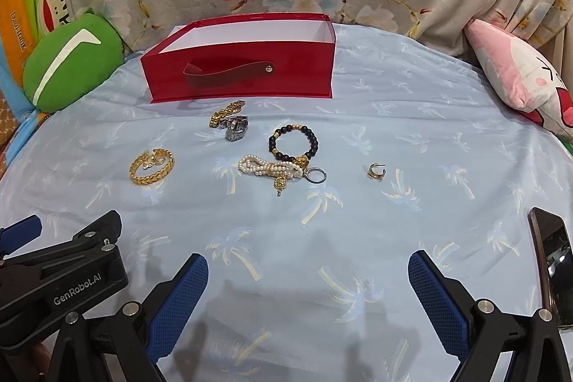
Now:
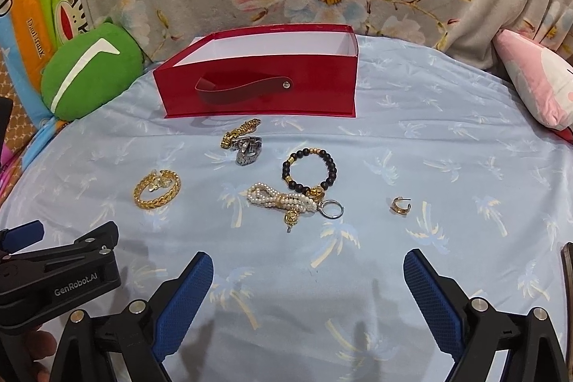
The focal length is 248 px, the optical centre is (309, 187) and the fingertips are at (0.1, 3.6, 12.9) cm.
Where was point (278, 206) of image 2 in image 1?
[268, 174]
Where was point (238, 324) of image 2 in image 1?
[240, 277]
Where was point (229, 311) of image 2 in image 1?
[231, 266]
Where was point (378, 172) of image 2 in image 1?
[354, 145]
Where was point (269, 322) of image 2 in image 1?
[268, 273]
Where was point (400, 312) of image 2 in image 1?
[382, 258]
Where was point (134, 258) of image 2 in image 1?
[136, 230]
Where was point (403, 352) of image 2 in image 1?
[389, 294]
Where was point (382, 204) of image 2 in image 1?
[360, 170]
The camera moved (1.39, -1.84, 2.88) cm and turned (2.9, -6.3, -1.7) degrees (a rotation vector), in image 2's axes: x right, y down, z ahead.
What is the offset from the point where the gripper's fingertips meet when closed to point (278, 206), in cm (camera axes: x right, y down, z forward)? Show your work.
Match in image 1: (268, 174)
Lens distortion: small
Corrected for the turn = (268, 174) rotated by (-2.9, 6.3, 1.7) degrees = (296, 186)
Parallax in y = 186 - 206 = -20 px
Pixels from centre = 186 - 187 = -1 px
Depth = (focal length * move down - pixels from centre * move ahead) / parallax = (248 * (-1.84) - (-1) * 2.88) / (-20) = (-456.32 - (-2.88)) / (-20) = -453.44 / (-20) = 22.7 cm
Right of the camera = (x - centre x) * depth / focal length = (278 - 309) * 22.7 / 248 = -2.8 cm
Down from the camera = (y - centre y) * depth / focal length = (206 - 187) * 22.7 / 248 = 1.7 cm
From the fingertips = (right, down, depth) - fingertips = (-2.8, 1.7, 22.7) - (0.1, 3.6, 12.9) = (-2.9, -1.9, 9.8) cm
Would the fingertips close on that exact spot? no
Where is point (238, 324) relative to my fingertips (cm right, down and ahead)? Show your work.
Match in image 1: (240, 277)
Lens distortion: too large to triangulate
Depth by eye: about 14.8 cm
Right of the camera: about -5.0 cm
Down from the camera: about 9.5 cm
From the fingertips = (right, down, depth) - fingertips = (-5.0, 9.5, 14.8) - (0.1, 3.6, 12.9) = (-5.1, 5.9, 1.9) cm
Would the fingertips close on that exact spot? no
